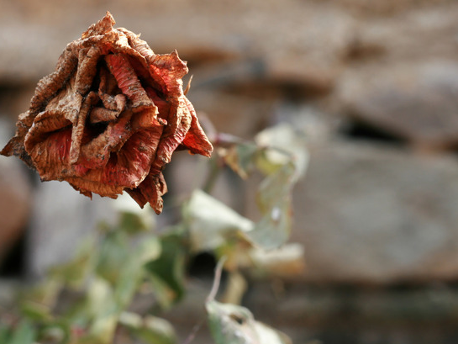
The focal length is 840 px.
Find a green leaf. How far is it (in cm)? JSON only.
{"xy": [274, 209], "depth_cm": 30.5}
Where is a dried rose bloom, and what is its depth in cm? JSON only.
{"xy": [109, 117], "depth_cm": 22.5}
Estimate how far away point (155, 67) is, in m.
0.228
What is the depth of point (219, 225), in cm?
30.5
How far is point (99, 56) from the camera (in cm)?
22.9
